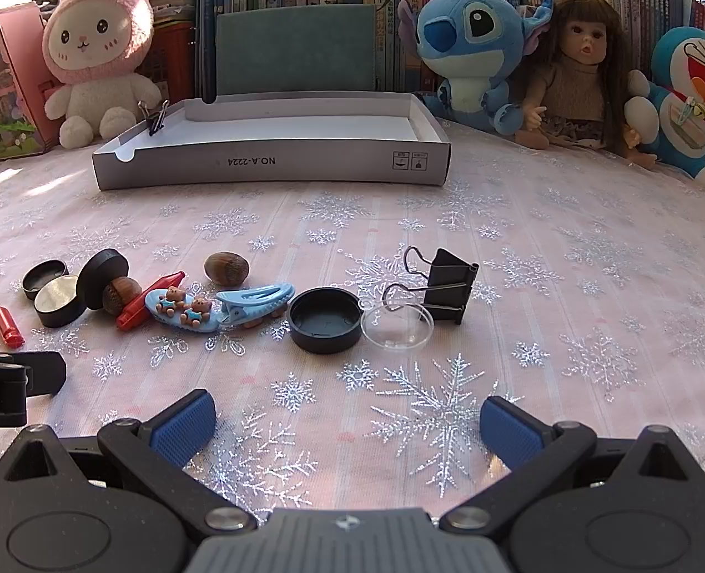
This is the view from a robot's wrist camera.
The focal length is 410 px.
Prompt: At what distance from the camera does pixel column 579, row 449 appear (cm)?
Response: 7.4 centimetres

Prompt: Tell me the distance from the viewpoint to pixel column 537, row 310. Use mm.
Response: 208 millimetres

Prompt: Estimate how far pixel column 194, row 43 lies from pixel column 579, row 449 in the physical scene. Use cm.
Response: 67.9 centimetres

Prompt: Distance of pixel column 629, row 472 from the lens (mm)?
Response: 62 millimetres

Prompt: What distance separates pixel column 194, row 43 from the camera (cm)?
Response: 52.8 centimetres

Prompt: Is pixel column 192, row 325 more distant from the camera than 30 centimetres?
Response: no

